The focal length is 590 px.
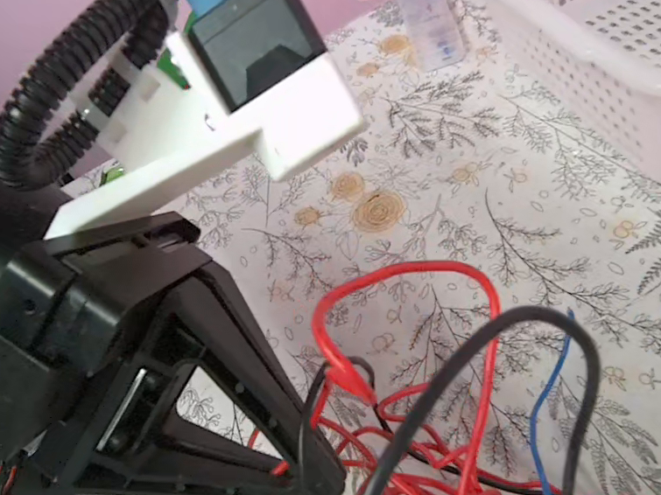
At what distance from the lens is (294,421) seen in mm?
177

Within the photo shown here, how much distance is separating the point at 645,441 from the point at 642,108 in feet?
0.539

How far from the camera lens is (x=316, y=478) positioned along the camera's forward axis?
0.180 m

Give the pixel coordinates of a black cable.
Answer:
(448, 371)

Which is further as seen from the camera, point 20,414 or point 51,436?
point 51,436

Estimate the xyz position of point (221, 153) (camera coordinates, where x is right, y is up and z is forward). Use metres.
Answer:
(-0.029, 0.023, 0.158)

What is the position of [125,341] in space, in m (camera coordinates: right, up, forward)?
(-0.053, -0.023, 0.152)

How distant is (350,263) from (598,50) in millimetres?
193

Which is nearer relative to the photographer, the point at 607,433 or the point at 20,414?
the point at 20,414

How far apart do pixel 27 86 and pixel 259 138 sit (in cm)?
5.7

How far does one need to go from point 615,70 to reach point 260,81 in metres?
0.218

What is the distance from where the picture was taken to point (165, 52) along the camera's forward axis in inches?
7.03

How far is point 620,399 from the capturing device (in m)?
0.296

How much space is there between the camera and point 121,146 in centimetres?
17.5

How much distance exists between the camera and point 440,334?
35.1cm

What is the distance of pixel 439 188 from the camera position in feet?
1.400

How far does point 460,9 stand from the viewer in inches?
22.18

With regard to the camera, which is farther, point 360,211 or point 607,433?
point 360,211
